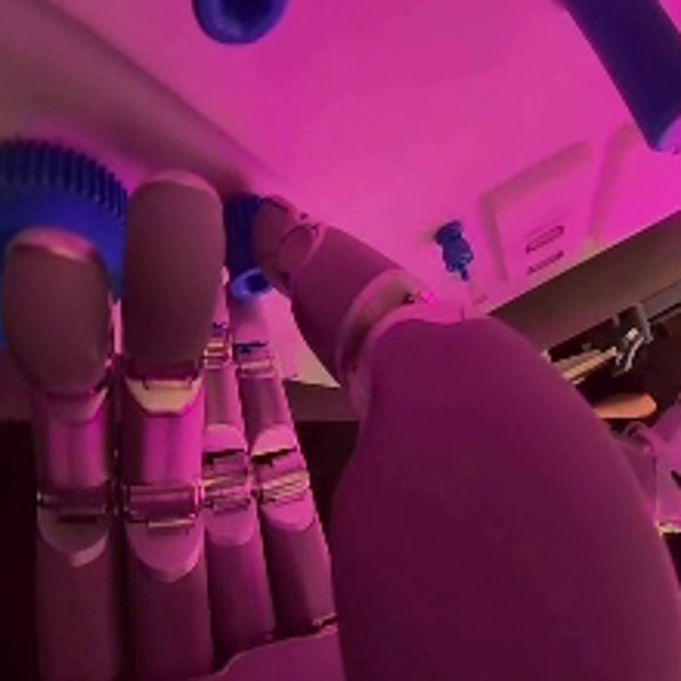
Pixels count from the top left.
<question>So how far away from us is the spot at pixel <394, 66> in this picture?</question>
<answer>94 millimeters</answer>
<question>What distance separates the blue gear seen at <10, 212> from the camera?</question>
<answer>74 millimeters</answer>
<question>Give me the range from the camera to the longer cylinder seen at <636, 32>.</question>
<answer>57 millimeters</answer>
